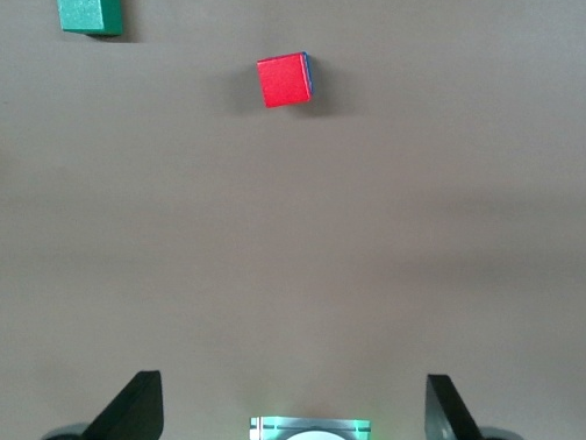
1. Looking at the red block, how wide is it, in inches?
2.1 inches or so.
